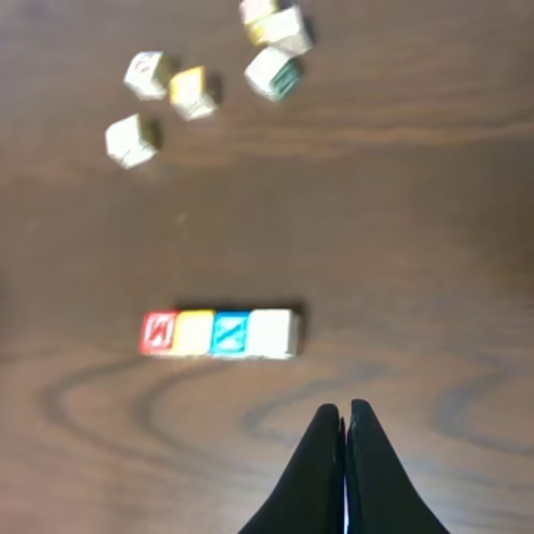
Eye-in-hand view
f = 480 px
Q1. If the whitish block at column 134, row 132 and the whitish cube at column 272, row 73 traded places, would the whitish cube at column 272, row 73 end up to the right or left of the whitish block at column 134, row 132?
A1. left

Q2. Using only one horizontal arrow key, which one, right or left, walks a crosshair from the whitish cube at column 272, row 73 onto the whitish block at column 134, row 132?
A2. left

